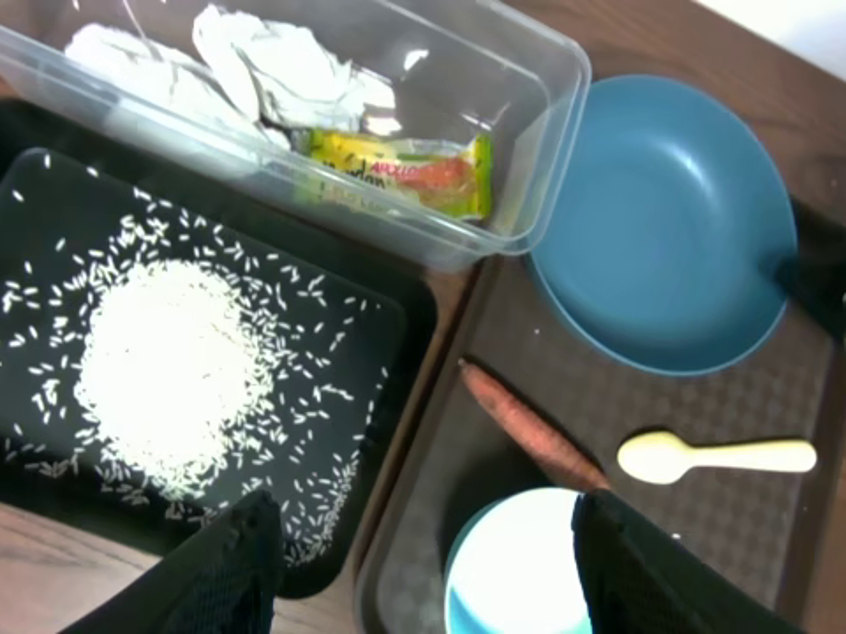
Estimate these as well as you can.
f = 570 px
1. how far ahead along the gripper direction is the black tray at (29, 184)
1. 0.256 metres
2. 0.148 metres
1.
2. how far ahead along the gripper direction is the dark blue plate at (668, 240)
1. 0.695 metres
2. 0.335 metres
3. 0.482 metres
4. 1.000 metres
2.
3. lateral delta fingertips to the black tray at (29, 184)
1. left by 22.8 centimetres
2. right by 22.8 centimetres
1.
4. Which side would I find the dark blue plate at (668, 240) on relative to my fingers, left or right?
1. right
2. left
1.
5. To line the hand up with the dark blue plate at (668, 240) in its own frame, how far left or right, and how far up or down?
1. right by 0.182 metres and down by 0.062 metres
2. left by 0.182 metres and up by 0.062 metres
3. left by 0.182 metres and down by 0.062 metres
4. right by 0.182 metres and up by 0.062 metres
1.
